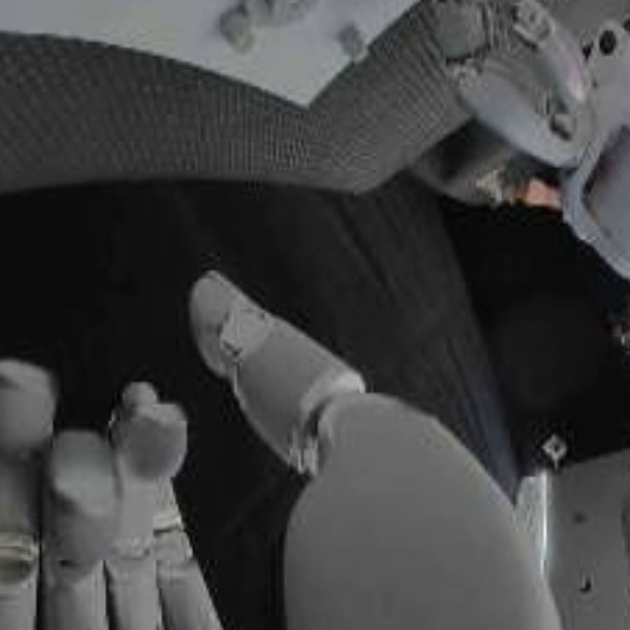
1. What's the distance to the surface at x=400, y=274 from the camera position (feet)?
7.5
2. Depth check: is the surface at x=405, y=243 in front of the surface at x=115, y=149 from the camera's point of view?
Nope
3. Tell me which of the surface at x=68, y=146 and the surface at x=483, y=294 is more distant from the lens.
surface at x=483, y=294
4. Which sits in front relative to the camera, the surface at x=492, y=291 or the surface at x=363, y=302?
surface at x=363, y=302
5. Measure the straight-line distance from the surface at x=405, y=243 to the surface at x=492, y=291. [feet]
4.4
